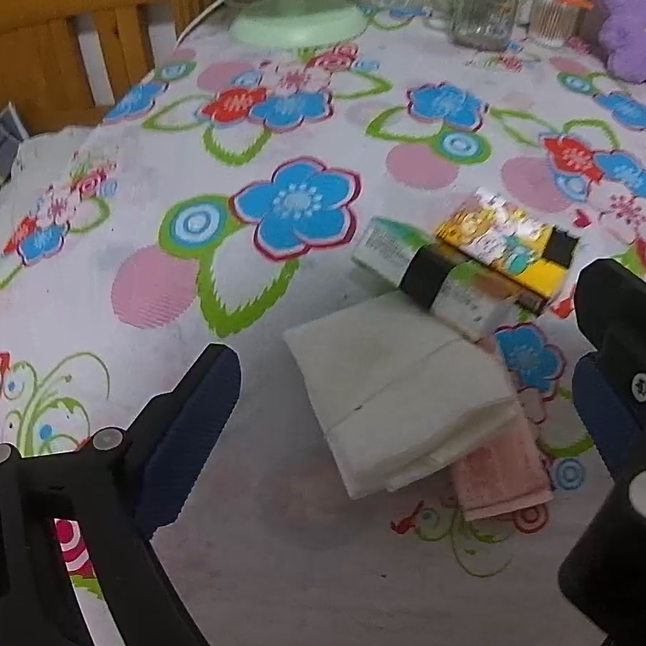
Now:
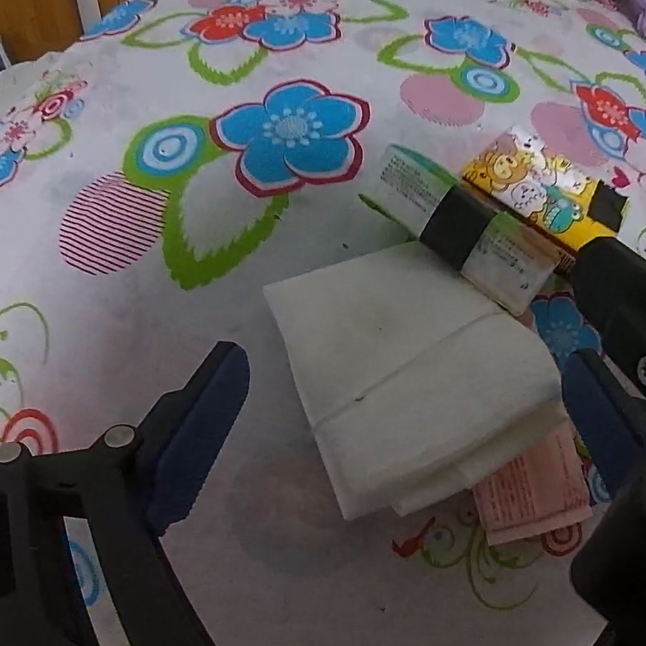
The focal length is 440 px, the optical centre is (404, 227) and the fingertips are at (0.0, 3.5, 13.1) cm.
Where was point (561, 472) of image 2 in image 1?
[523, 462]
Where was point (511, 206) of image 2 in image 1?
[475, 256]
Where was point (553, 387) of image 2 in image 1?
[502, 392]
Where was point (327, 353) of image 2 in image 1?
[334, 377]
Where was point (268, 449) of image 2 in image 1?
[290, 455]
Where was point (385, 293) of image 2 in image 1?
[375, 330]
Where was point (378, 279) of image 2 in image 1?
[370, 320]
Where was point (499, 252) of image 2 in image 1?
[457, 294]
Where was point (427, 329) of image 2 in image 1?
[405, 354]
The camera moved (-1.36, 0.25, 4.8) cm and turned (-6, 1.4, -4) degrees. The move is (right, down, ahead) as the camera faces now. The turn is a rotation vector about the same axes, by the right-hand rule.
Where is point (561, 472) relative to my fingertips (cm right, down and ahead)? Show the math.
In image 1: (523, 462)
Lens distortion: too large to triangulate
Estimated depth ≈ 12.8 cm
Right of the camera ≈ 5.5 cm
Down from the camera ≈ 8.5 cm
Offset = (right, down, depth) - fingertips = (5.5, 8.5, 12.8) - (0.0, 3.5, 13.1) = (5.5, 5.0, -0.3) cm
Between the fingers? no
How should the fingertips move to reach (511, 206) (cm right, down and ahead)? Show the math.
In image 1: (475, 256)
Lens distortion: small
With the camera's turn undone = (475, 256) rotated by (6, -1.4, 4) degrees = (463, 214)
Shift in x = 463 - 511 = -48 px
Pixels from centre = 463 - 404 = 59 px
Depth = (focal length * move right - pixels from centre * move ahead) / shift = (440 * (-1.36) - 59 * 4.8) / (-48) = (-598.4 - 283.2) / (-48) = -881.6 / (-48) = 18.4 cm
Right of the camera = (x - centre x) * depth / focal length = (511 - 404) * 18.4 / 440 = 4.5 cm
Down from the camera = (y - centre y) * depth / focal length = (206 - 227) * 18.4 / 440 = -0.9 cm
Offset = (right, down, depth) - fingertips = (4.5, -0.9, 18.4) - (0.0, 3.5, 13.1) = (4.5, -4.4, 5.3) cm
Between the fingers? no
